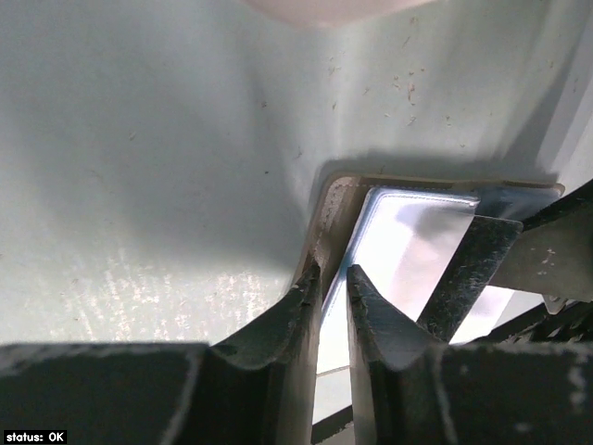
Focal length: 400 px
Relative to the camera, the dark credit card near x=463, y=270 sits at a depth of 18cm.
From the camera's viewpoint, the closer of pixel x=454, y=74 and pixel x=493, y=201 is pixel x=454, y=74.
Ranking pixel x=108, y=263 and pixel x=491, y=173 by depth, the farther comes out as pixel x=491, y=173.
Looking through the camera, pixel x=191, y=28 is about 9cm away.
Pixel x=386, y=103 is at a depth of 12cm.
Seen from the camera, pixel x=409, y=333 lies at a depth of 8cm.
